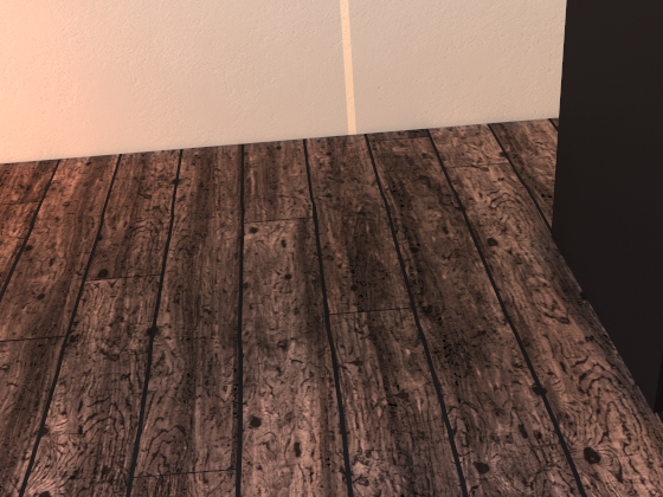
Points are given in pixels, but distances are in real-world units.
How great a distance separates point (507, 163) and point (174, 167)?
42.9 inches

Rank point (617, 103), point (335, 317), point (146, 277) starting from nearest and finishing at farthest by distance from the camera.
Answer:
point (617, 103) < point (335, 317) < point (146, 277)

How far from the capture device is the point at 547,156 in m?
3.41

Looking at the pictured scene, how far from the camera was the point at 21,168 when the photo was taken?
3621 millimetres

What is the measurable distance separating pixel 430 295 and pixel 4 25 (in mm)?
1758

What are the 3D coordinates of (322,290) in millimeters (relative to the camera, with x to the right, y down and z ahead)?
(-23, 108, 2678)

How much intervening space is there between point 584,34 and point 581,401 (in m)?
0.84

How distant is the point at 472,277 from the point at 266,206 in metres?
0.77

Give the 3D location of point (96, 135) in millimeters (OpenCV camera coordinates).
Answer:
(-810, -386, 3653)

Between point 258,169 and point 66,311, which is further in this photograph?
point 258,169

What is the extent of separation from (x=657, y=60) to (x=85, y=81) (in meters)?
2.14

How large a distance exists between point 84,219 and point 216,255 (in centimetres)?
52

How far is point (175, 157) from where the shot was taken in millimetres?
3618

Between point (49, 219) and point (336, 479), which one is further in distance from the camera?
point (49, 219)

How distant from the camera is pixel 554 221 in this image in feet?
9.26

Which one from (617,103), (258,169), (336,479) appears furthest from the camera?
(258,169)

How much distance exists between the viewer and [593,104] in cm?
239

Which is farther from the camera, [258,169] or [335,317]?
[258,169]

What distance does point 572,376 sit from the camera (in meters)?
2.25

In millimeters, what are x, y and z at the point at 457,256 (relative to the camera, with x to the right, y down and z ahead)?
(334, 22, 2806)

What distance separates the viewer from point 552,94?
145 inches

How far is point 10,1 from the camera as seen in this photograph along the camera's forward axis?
11.2 feet

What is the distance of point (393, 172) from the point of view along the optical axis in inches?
133
